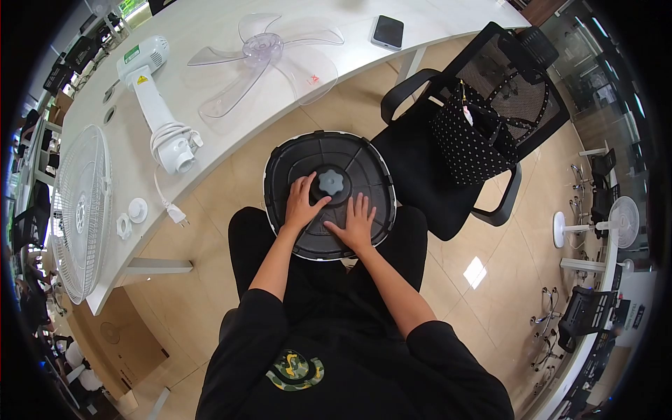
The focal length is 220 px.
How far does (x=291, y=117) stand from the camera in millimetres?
1195

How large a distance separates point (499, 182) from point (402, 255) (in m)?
1.390

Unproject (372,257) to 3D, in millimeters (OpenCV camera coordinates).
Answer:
(94, 109, 529)

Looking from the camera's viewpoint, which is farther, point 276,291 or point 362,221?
point 362,221

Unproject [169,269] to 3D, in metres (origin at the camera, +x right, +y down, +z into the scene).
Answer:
(-1.015, 0.338, 0.988)

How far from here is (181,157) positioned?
274 millimetres

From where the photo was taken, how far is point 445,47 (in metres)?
1.276

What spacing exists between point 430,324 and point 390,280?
137 millimetres

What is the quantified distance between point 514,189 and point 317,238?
0.731m

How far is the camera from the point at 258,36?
33.7 centimetres

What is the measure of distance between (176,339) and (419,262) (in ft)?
4.989

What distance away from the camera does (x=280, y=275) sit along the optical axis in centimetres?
44.0

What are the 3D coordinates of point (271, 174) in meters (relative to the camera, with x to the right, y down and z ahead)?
(-0.190, -0.116, 0.608)

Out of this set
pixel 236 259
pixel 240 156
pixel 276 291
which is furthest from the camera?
pixel 240 156

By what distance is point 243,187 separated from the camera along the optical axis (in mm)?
1109

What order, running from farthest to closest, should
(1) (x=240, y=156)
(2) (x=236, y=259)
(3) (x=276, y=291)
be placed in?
(1) (x=240, y=156)
(2) (x=236, y=259)
(3) (x=276, y=291)

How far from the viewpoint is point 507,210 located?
568 millimetres

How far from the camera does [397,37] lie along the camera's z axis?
41.8 centimetres

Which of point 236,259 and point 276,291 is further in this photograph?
point 236,259

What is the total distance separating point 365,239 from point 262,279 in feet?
0.971

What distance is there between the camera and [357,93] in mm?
1252

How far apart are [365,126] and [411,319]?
1.107m
